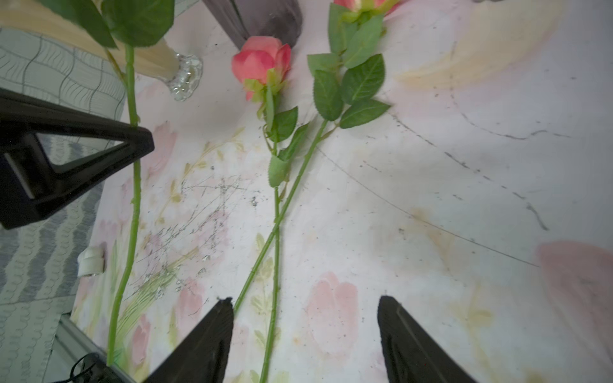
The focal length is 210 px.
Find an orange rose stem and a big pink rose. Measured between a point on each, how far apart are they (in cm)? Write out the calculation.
Orange rose stem: at (318, 136), depth ≈ 24.5 cm
Big pink rose: at (262, 55), depth ≈ 25.8 cm
Gap in the image plane ≈ 11.5 cm
Depth gap = 25.8 - 24.5 = 1.3 cm
Total distance = √(gap in the image plane² + depth gap²) = √(11.5² + 1.3²) = 11.6 cm
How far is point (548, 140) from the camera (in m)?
0.15
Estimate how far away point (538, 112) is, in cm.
16.1
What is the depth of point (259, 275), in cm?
25.9
